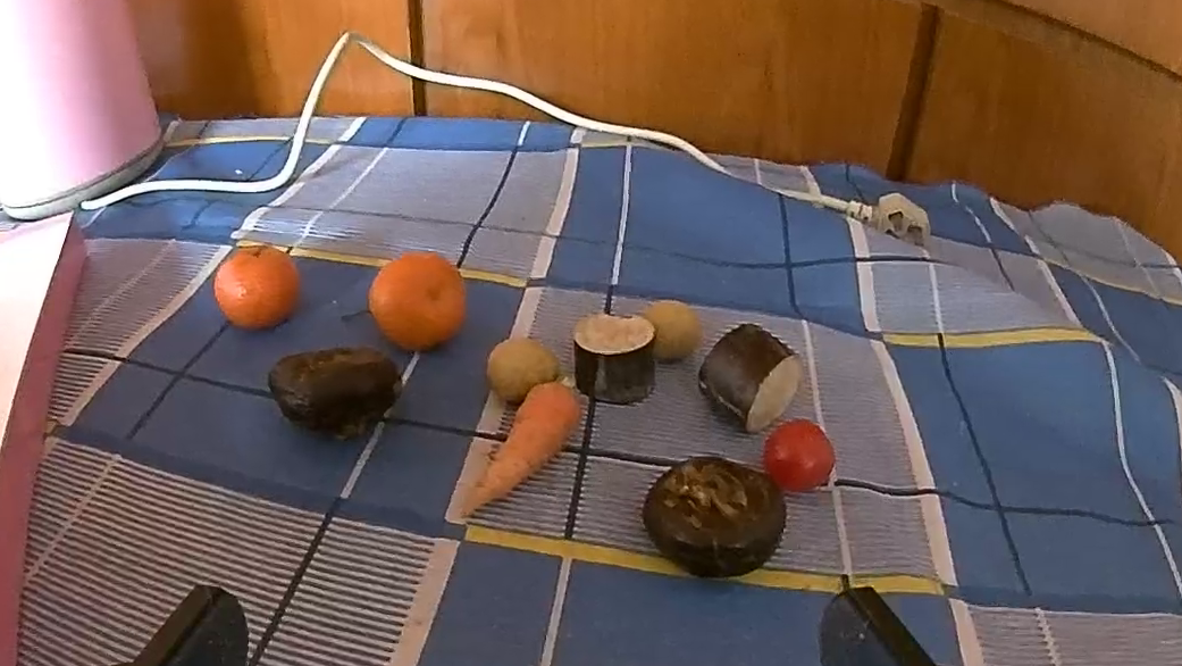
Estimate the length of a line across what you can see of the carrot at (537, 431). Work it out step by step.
True size ≈ 5.1 cm
Opposite edges: (491, 501), (568, 386)
Size in pixels = √((568 − 491)² + (501 − 386)²) = 138 px
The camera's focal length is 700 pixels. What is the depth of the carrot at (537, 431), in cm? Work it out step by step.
Distance from the camera = focal length × true size ÷ size in pixels = 700 × 5.1 ÷ 138 = 25.9 cm
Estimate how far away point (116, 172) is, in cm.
42.1
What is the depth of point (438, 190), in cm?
41.9
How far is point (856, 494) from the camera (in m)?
0.239
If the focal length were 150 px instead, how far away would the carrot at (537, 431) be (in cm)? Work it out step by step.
Distance from the camera = focal length × true size ÷ size in pixels = 150 × 5.1 ÷ 138 = 5.5 cm
